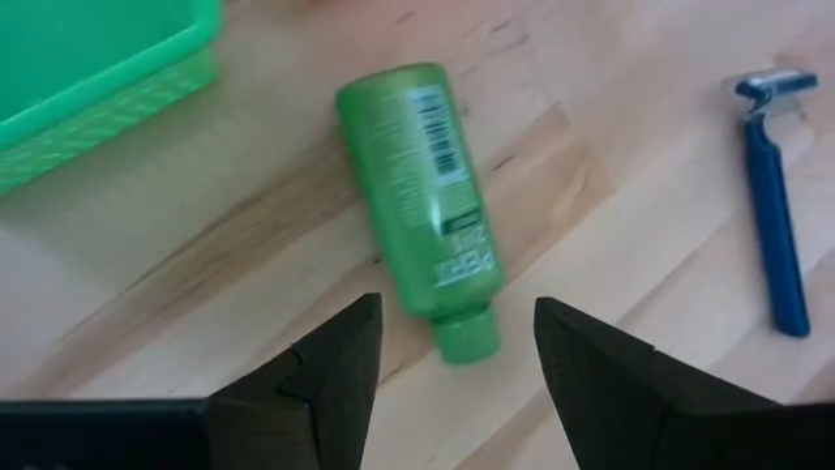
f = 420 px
the green basket depth estimate (inches) ... 5.0
the green bottle depth estimate (inches) ... 5.0
the blue handle depth estimate (inches) ... 6.9
longest extent of the green bottle (inches) ... 3.8
the blue handle longest dimension (inches) ... 3.8
the green bottle aperture needed (inches) ... 1.3
